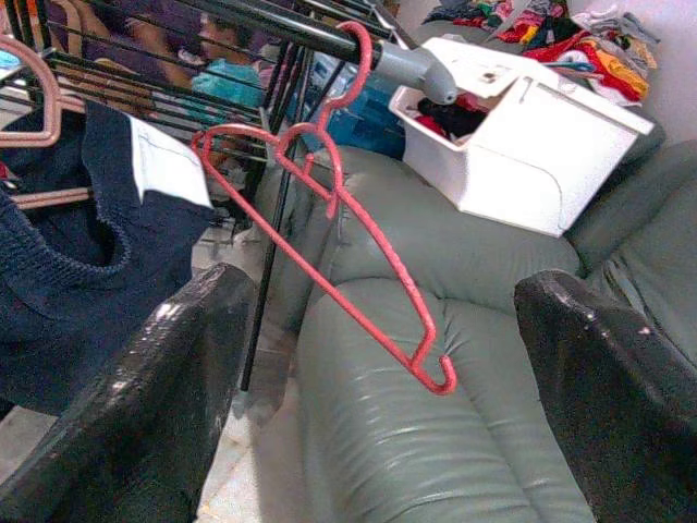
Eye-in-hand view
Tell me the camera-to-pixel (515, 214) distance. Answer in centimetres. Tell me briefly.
The camera is 91.9 cm from pixel (515, 214).
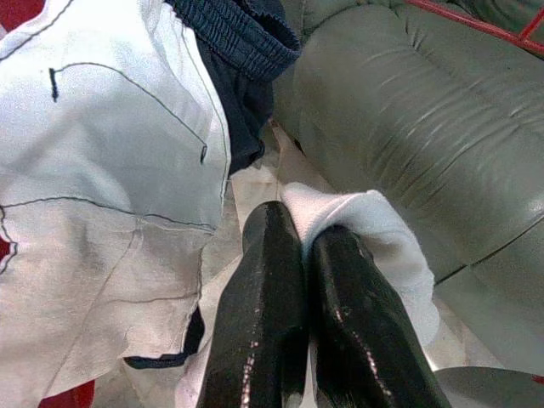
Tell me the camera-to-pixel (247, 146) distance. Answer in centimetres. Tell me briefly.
The camera is 25.5 cm from pixel (247, 146).
